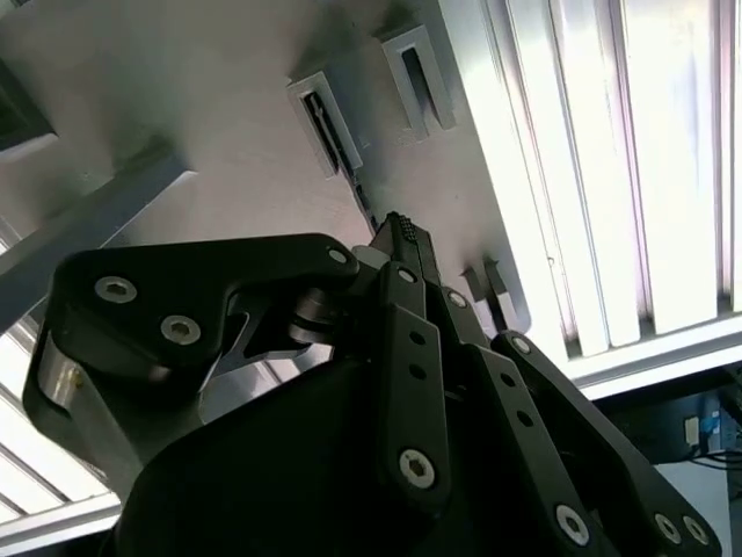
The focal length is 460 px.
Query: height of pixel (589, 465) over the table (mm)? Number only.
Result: 132
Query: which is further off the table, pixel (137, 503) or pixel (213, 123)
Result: pixel (137, 503)
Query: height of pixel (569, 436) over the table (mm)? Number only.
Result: 124
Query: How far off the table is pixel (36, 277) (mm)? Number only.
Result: 96
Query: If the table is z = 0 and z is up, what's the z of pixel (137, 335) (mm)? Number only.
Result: 134
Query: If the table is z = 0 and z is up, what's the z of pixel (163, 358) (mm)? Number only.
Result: 137
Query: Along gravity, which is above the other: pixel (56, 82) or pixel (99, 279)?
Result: pixel (99, 279)
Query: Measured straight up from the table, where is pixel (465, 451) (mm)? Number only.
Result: 137
